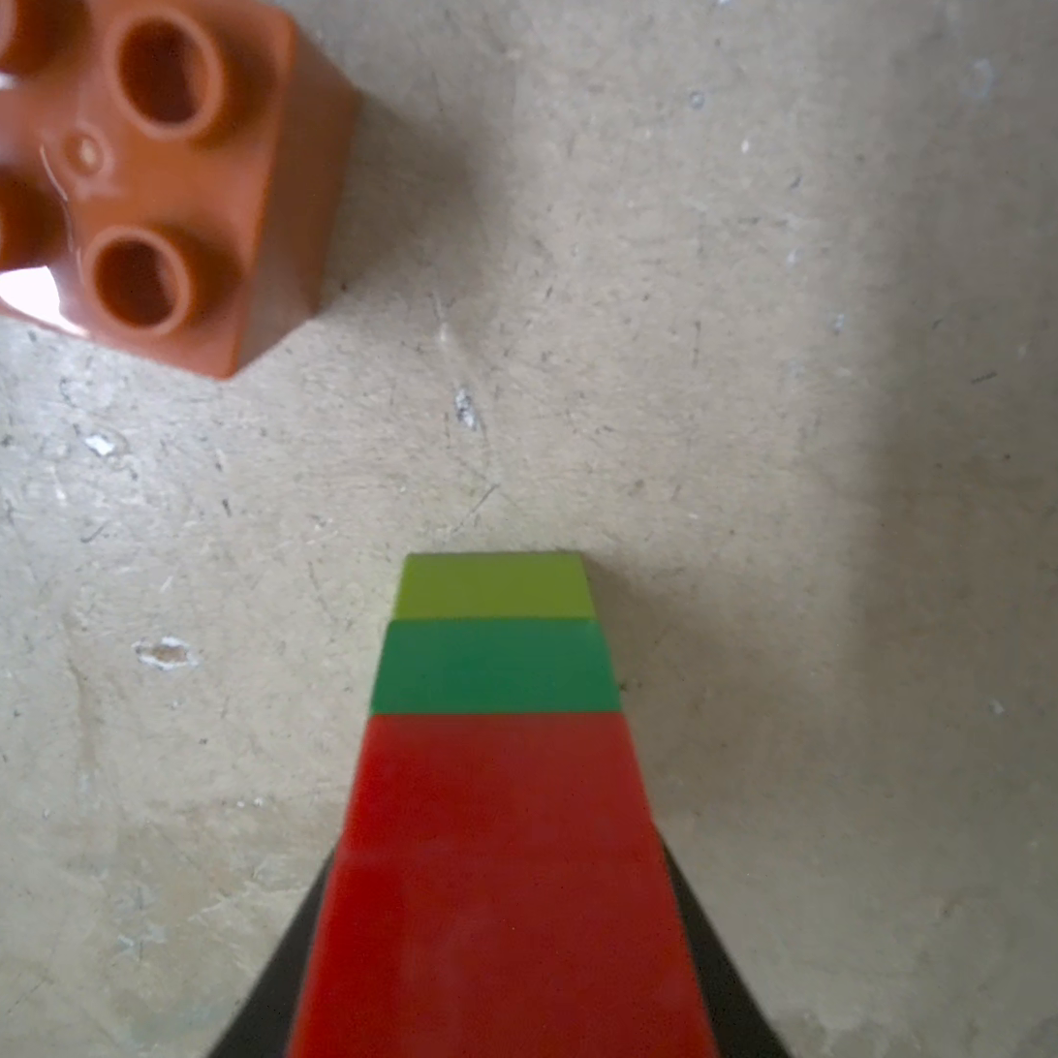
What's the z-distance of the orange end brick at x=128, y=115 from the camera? 53 mm
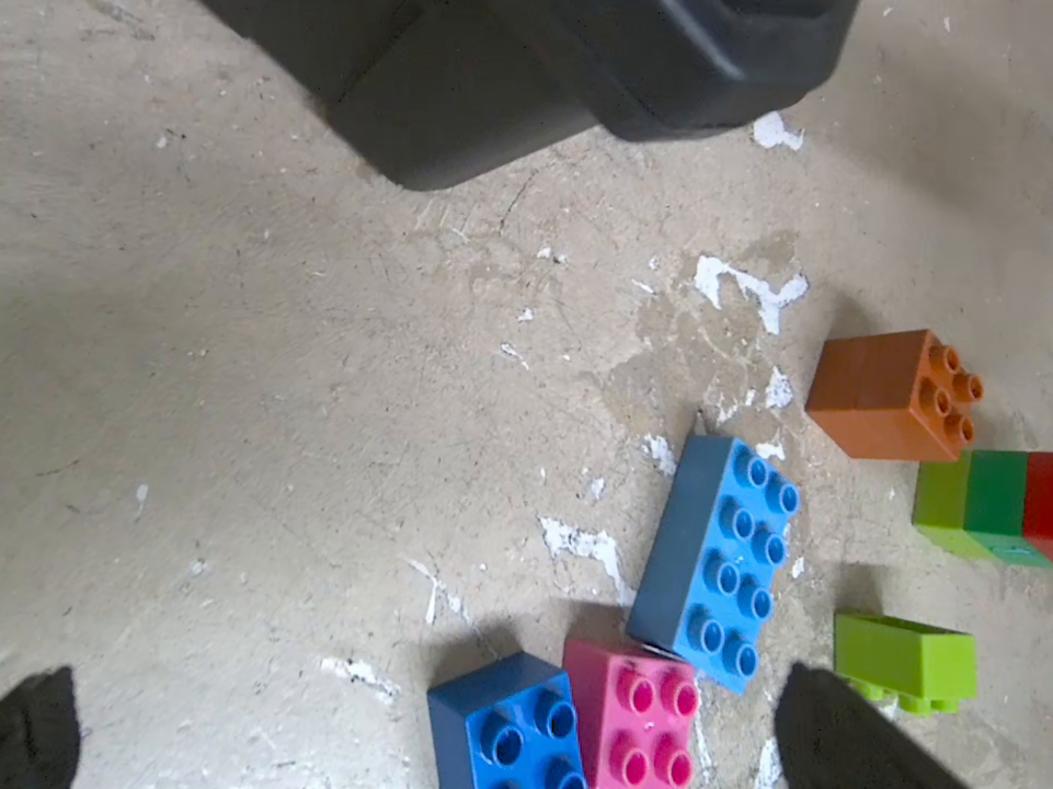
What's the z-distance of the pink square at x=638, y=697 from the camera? 198 mm
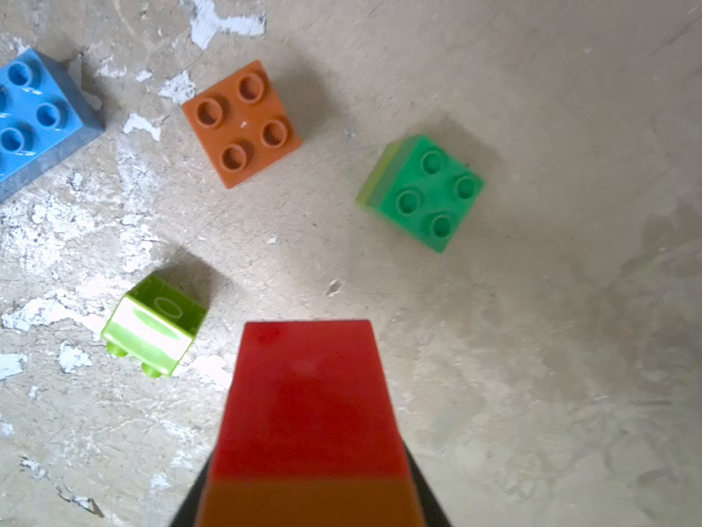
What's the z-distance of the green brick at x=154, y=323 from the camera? 143 mm
